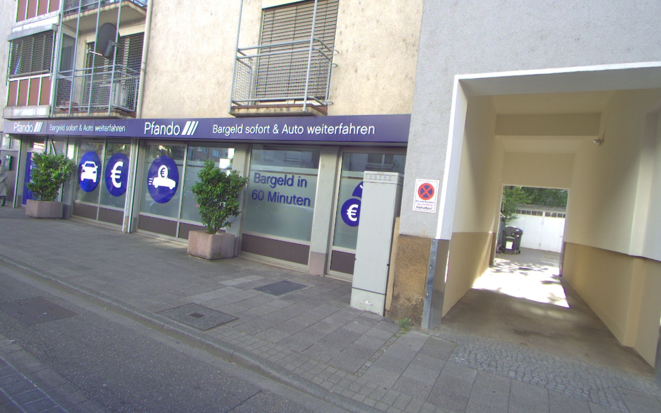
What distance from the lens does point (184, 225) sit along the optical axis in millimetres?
8885

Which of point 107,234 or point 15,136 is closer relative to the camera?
point 107,234

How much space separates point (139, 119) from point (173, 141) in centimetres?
157

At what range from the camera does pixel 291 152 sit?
8996 millimetres

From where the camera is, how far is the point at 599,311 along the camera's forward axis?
6631 mm

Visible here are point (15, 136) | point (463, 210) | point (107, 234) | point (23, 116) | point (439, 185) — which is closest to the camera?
point (439, 185)

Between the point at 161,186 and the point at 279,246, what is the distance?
13.3 ft

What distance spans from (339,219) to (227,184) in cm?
246

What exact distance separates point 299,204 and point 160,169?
175 inches

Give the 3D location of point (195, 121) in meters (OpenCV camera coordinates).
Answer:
(-3.01, -1.82, 8.06)

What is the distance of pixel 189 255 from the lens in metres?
7.42

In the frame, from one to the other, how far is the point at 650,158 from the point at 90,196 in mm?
13899

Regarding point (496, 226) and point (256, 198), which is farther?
point (496, 226)

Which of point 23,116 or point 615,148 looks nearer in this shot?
point 615,148

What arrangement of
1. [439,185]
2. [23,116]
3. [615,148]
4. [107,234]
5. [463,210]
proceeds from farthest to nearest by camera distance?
[23,116] → [107,234] → [615,148] → [463,210] → [439,185]

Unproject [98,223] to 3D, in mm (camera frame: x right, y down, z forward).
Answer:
(-6787, 495, 10551)

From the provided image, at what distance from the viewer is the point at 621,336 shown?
511 centimetres

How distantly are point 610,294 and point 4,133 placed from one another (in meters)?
19.0

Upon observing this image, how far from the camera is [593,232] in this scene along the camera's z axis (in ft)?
25.3

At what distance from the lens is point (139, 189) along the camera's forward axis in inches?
381

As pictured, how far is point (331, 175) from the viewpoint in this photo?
22.6ft

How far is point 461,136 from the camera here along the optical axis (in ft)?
15.4

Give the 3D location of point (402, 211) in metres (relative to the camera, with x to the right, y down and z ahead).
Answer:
(1.00, 0.07, 5.04)
